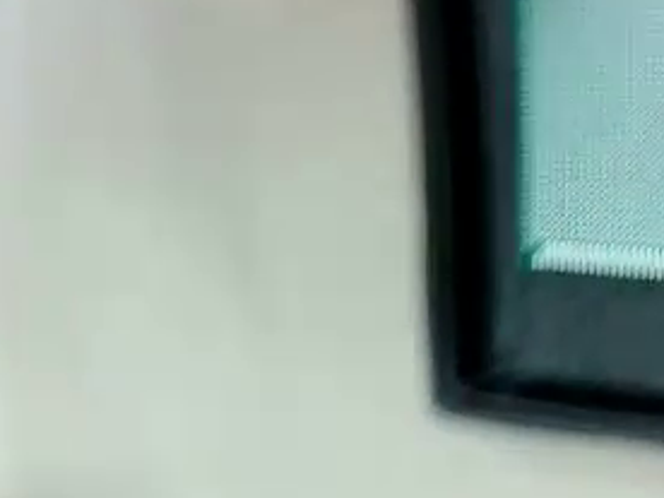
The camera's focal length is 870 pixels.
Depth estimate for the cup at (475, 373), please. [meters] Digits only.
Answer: No cup in view.
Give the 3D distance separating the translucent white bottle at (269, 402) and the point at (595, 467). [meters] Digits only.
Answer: Not in view.
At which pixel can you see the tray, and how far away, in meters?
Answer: (448, 167), 0.292m
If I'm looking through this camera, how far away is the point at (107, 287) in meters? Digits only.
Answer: 0.442
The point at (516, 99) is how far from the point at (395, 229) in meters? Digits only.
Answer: 0.073
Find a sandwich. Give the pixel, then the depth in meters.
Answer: Sandwich not found.
